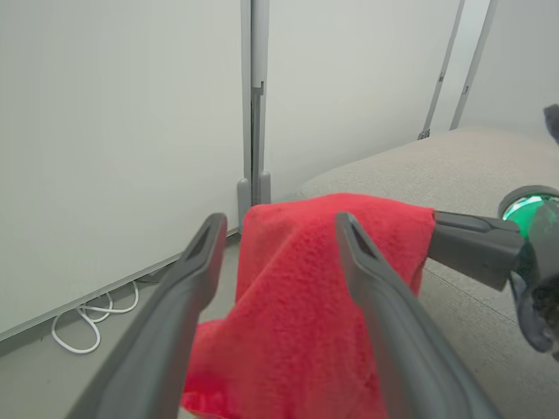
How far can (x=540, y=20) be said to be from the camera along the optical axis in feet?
3.188

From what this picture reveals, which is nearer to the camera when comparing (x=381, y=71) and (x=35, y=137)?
(x=35, y=137)

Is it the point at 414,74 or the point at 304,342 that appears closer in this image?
the point at 304,342

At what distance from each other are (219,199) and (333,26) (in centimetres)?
58.8

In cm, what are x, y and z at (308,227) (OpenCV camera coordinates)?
(1.6, 1.0, 15.7)

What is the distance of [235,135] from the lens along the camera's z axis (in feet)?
2.427

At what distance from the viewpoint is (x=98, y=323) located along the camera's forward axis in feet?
2.238

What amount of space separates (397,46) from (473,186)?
74.4 centimetres

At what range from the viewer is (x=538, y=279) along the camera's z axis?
101mm

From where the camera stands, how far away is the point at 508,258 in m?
0.114

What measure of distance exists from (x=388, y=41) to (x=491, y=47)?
1.881 ft

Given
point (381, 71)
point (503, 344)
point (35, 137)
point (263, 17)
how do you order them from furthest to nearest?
point (381, 71) > point (263, 17) > point (35, 137) > point (503, 344)

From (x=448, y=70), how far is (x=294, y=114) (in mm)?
1003

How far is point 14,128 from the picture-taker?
17.75 inches

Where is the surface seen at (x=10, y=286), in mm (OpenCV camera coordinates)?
(-517, 148, 543)

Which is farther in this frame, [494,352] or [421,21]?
[421,21]

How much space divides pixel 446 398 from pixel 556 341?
8.8cm

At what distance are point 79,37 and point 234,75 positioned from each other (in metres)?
0.309

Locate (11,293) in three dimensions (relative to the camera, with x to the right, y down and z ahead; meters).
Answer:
(-0.521, 0.163, 0.551)

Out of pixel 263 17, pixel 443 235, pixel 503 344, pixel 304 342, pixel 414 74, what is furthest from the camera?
pixel 414 74

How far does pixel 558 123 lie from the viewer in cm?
10.2

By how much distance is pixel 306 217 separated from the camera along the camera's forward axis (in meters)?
0.164

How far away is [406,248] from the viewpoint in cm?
13.2
